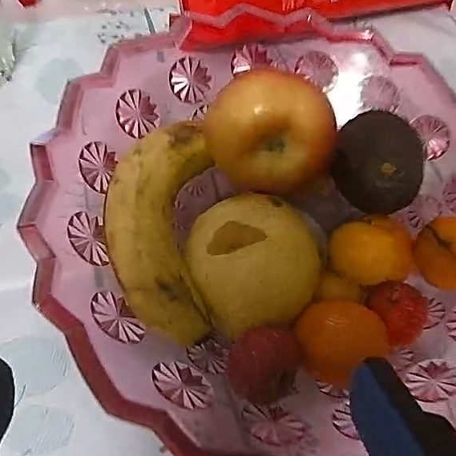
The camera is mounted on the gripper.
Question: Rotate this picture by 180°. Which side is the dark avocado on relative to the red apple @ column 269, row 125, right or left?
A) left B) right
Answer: A) left

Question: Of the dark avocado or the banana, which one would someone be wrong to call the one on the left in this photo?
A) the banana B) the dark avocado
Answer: B) the dark avocado

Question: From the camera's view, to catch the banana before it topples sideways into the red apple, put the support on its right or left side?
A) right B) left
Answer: A) right

